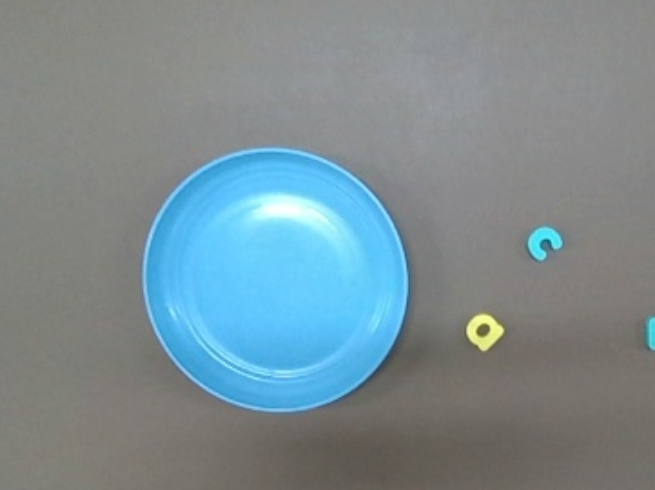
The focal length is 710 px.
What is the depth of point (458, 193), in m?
0.530
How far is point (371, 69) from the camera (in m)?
0.516
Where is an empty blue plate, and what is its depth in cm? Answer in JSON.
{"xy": [274, 280], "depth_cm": 54.0}
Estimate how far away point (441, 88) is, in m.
0.517
